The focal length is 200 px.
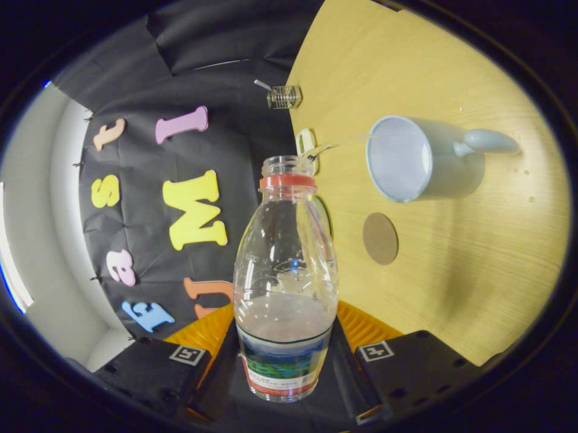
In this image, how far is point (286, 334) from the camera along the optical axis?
0.260ft

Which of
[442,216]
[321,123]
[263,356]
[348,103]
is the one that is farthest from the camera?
[321,123]

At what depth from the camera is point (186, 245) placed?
0.820 metres

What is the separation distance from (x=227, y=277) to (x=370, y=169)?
2.757 ft

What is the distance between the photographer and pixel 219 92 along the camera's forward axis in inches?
30.49

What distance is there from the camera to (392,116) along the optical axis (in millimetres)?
140

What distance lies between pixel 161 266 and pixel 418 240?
1.038 m

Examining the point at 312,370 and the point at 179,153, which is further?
the point at 179,153

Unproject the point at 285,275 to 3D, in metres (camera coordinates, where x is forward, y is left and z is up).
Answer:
(0.088, 0.001, -0.031)

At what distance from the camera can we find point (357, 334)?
0.082 metres

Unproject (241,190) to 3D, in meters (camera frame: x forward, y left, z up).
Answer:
(0.824, 0.204, 0.130)

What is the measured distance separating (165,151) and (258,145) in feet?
1.526

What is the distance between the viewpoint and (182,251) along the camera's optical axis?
32.26 inches

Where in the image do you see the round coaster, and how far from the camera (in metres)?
(380, 239), 0.352 metres

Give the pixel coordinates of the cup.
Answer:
(419, 159)

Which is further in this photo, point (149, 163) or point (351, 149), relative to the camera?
point (149, 163)

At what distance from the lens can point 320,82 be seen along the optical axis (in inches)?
17.59

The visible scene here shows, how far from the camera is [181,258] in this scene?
82.1 cm

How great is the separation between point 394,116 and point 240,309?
8.10 inches
